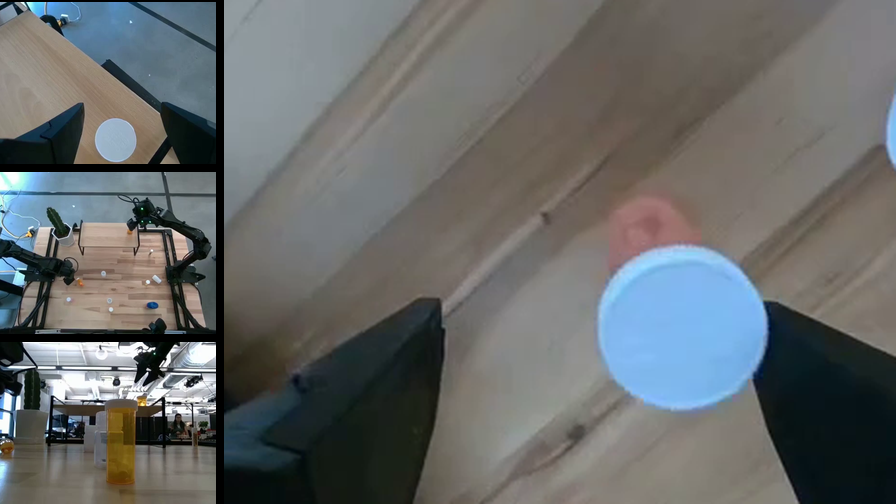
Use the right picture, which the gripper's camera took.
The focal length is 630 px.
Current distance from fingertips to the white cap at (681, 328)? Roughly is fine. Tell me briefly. Looks like 2 cm.
